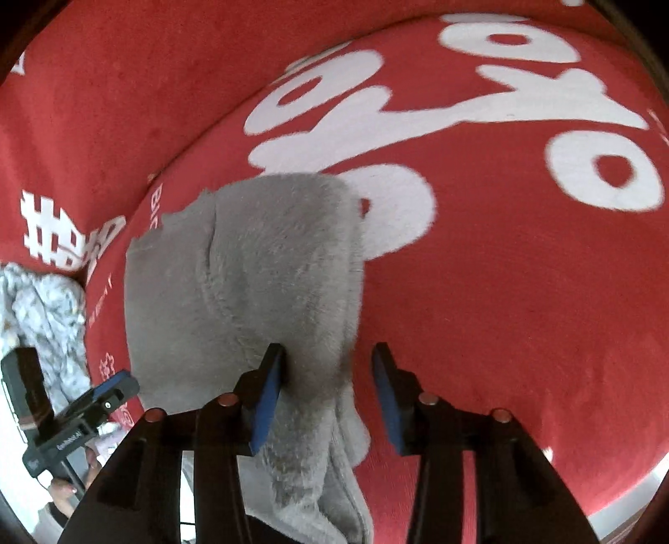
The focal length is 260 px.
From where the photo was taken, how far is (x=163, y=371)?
0.570ft

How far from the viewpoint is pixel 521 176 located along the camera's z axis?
11.4 cm

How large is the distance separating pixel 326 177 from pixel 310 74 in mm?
162

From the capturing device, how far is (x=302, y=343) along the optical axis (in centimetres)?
12.2

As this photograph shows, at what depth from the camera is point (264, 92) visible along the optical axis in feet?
0.697

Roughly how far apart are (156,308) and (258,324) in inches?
4.66

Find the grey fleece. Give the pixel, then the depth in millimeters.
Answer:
[251,268], 145 millimeters

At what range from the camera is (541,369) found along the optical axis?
10.5 cm

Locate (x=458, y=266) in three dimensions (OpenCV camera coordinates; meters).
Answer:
(0.074, -0.010, 0.133)

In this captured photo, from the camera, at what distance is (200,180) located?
0.256 m

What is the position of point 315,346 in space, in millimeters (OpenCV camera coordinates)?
(-6, 29, 119)

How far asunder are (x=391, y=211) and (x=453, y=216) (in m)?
0.039

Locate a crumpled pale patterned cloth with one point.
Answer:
(45,309)

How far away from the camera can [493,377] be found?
0.119 meters

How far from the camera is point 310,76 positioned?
0.195 m

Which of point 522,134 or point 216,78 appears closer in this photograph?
point 522,134

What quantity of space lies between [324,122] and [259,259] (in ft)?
0.428

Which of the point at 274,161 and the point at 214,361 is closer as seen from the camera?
the point at 214,361

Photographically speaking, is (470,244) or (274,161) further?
(274,161)
